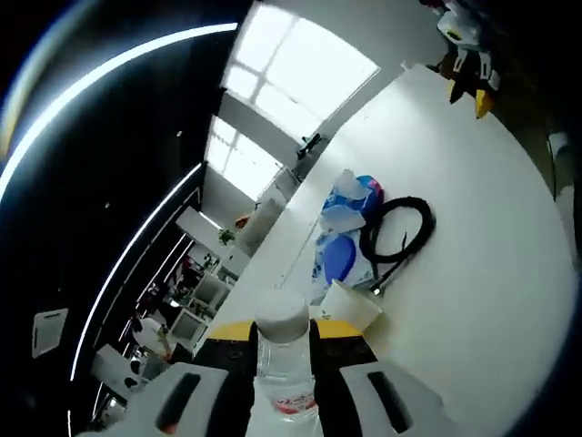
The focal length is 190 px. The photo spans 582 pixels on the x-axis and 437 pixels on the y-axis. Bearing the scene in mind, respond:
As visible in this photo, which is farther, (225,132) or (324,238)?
(225,132)

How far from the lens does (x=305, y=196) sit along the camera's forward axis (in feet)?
3.353

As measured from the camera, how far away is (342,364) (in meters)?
0.063

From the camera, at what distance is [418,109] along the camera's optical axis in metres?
0.452

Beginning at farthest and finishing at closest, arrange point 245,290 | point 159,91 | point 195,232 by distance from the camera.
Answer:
point 195,232 > point 159,91 > point 245,290

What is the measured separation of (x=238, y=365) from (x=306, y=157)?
2540 mm

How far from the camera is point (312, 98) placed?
75.06 inches

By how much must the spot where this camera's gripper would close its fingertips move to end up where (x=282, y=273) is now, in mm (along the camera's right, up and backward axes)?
(-18, -84, -449)

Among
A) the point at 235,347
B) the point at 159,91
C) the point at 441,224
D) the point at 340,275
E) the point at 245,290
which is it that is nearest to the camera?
the point at 235,347

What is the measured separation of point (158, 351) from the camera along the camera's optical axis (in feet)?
4.824

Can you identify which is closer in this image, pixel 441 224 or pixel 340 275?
pixel 441 224

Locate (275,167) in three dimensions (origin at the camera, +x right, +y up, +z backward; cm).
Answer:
(-22.9, 105.6, -319.8)

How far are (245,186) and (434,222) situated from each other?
4074 mm

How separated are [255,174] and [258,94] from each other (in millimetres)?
1669

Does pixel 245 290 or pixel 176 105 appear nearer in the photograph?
pixel 245 290

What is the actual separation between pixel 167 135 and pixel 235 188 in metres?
2.097

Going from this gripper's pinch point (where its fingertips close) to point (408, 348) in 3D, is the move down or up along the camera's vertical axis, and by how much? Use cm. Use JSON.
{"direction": "down", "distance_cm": 7.4}

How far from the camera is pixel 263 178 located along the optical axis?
3.582 metres

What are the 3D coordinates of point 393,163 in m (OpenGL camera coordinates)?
(0.269, 0.170, -0.423)

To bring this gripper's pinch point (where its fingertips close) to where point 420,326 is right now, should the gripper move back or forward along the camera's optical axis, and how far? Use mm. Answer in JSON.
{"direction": "forward", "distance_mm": 25}

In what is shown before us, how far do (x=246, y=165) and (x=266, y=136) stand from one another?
3.186 ft

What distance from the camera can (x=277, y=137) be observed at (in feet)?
8.523

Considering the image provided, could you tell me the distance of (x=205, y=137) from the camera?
10.837 ft

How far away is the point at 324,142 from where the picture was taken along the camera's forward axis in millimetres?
2243

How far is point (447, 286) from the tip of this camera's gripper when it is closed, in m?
0.178

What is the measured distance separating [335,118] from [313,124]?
1.079 feet

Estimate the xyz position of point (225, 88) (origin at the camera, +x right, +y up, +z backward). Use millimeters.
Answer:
(-961, 2131, -2227)
